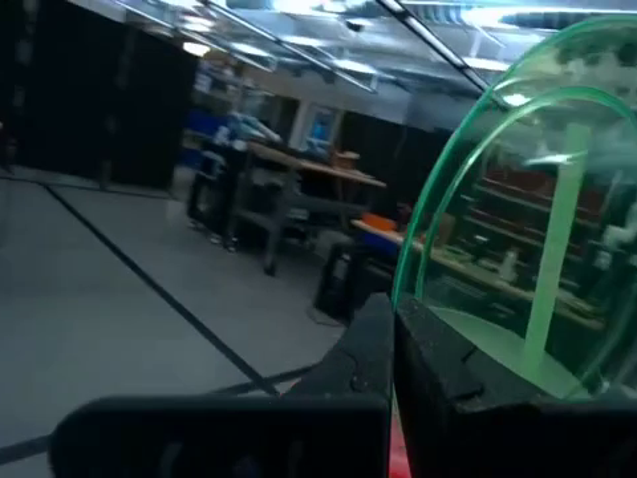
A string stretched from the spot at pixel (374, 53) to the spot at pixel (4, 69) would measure 12.4 ft.
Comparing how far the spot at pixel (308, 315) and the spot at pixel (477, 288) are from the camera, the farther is the spot at pixel (308, 315).
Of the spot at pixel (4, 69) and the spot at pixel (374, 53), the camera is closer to the spot at pixel (4, 69).
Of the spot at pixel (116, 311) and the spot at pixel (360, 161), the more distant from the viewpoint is the spot at pixel (360, 161).
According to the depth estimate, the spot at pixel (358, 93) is 17.4 ft from the camera.
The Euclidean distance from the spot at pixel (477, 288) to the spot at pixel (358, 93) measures 18.0 ft.
